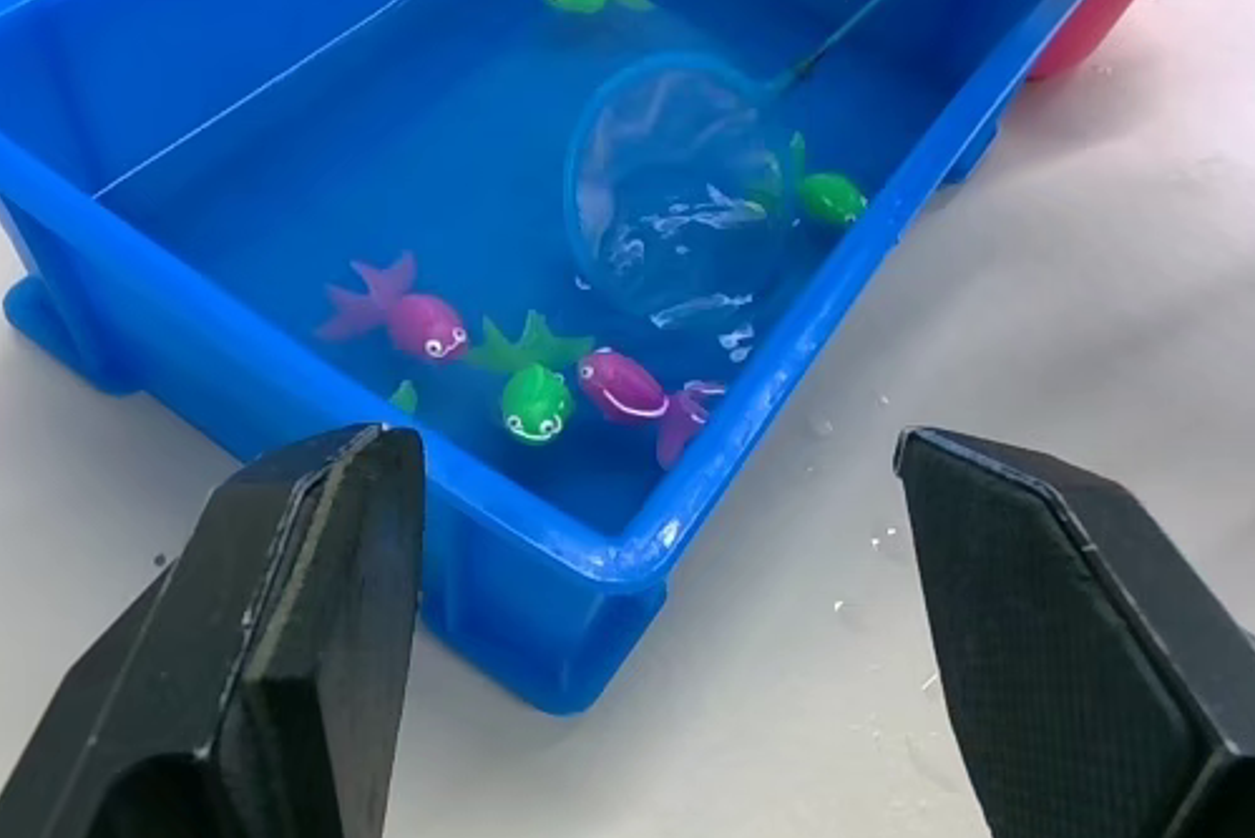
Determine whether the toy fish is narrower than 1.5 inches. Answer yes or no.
Yes
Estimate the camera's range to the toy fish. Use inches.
~9.6 inches
